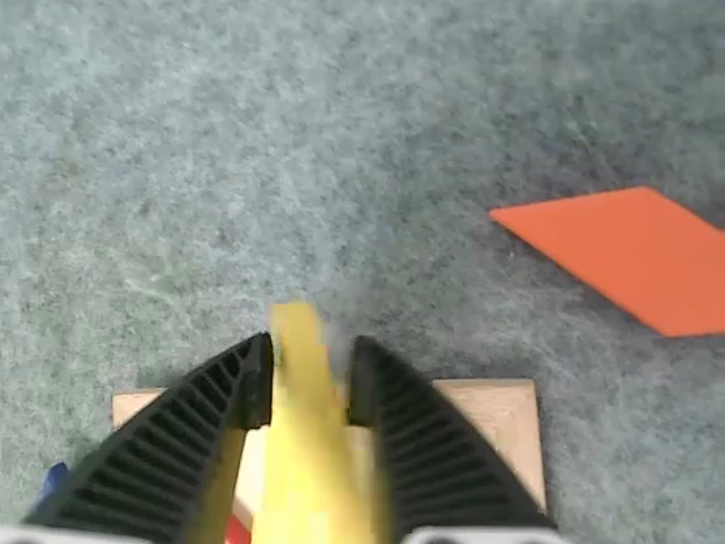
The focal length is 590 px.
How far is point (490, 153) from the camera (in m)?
0.15
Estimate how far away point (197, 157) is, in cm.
18.7
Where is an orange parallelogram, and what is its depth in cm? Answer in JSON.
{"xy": [627, 256], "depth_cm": 13.6}
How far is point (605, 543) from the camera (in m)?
0.15
